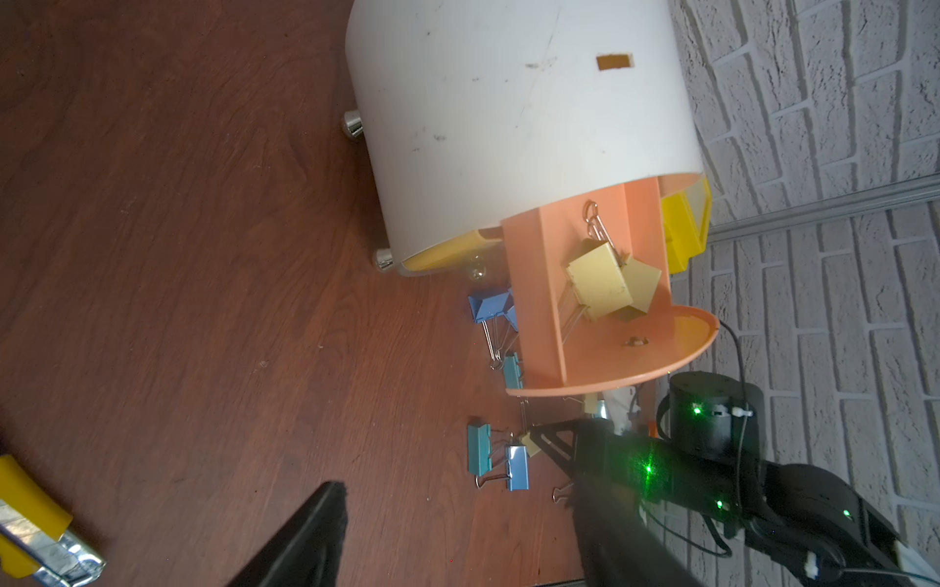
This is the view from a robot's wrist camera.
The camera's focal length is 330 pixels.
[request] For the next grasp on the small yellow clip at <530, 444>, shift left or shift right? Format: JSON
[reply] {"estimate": "right"}
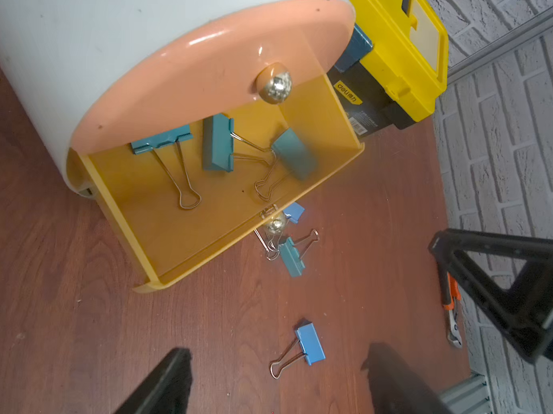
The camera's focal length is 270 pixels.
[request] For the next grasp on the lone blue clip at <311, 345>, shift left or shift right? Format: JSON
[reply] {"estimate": "right"}
